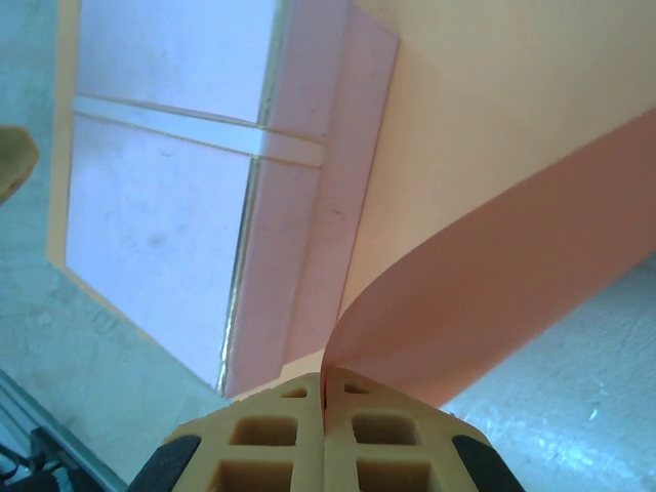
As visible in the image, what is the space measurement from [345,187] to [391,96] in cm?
4.5

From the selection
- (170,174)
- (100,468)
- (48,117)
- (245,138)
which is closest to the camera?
(245,138)

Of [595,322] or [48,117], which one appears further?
[48,117]

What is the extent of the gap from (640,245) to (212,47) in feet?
0.502

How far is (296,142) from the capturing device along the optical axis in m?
0.137

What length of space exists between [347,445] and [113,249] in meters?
0.170

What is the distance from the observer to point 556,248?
0.438ft

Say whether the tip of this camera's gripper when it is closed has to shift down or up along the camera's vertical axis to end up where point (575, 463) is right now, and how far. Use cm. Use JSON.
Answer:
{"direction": "down", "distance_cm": 4.2}

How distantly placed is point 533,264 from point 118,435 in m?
0.372

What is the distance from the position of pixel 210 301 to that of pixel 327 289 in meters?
0.056

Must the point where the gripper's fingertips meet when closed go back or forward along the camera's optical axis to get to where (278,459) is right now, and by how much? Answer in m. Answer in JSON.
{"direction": "back", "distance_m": 0.035}

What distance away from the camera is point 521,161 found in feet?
0.474

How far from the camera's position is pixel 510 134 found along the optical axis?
146 millimetres

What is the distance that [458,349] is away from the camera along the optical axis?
0.472ft

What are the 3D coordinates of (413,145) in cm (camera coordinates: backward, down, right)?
(-16.9, -4.1, 3.7)

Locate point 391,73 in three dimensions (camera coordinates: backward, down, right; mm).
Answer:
(-173, -73, 28)

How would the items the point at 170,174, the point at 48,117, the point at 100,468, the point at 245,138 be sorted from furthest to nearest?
the point at 48,117 → the point at 100,468 → the point at 170,174 → the point at 245,138

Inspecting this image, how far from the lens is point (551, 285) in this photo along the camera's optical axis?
0.137 metres

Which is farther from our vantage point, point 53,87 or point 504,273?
point 53,87

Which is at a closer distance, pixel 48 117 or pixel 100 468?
pixel 100 468

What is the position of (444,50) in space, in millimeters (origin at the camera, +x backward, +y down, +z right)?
(-159, -77, 47)

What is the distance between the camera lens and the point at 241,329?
5.68 inches

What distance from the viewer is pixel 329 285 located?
7.21 inches

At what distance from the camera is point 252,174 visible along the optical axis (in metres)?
0.130

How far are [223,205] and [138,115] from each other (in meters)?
0.069

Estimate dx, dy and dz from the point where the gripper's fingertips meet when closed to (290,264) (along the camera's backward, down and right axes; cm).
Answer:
(-6.1, -2.6, -1.4)

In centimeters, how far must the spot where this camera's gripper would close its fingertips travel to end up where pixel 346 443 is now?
3.2
